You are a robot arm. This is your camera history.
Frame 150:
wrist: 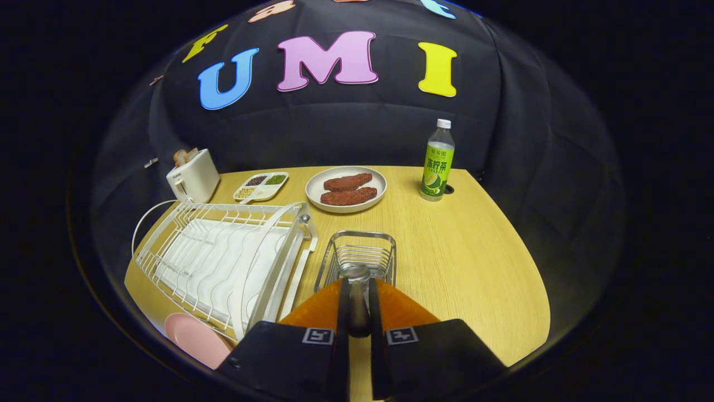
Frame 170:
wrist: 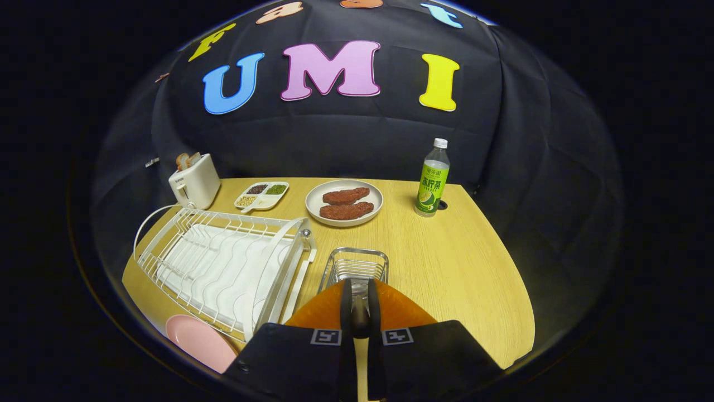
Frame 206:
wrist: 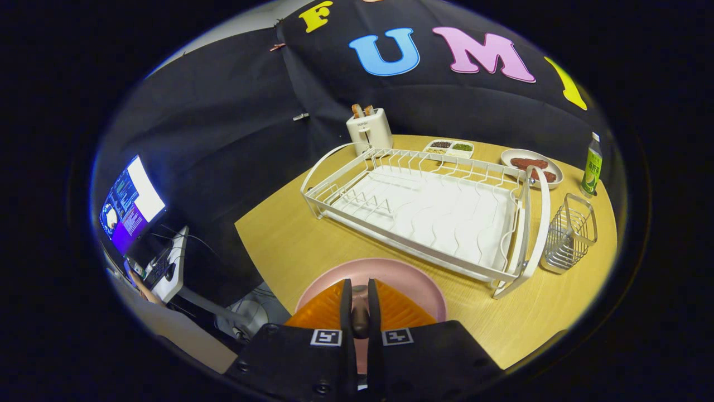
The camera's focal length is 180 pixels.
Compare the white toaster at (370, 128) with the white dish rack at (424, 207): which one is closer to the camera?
white dish rack
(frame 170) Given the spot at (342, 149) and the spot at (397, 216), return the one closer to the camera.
spot at (397, 216)
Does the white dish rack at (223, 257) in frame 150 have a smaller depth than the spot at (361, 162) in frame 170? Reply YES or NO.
YES
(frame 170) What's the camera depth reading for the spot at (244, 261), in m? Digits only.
0.296
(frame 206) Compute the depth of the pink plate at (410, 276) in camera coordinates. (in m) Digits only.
0.235
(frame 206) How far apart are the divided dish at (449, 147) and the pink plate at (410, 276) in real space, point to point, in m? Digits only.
0.502
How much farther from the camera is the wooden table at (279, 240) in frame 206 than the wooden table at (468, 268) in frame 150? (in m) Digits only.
0.143
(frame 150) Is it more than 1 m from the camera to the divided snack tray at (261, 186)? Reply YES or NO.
NO
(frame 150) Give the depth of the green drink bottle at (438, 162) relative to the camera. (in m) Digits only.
0.349
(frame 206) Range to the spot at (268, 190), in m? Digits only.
0.939
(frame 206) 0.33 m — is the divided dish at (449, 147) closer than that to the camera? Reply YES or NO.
NO
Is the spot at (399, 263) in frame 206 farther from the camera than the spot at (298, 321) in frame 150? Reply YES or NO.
YES
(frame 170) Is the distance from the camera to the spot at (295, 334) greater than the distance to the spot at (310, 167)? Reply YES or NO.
NO
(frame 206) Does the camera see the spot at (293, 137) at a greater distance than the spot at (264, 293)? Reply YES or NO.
NO
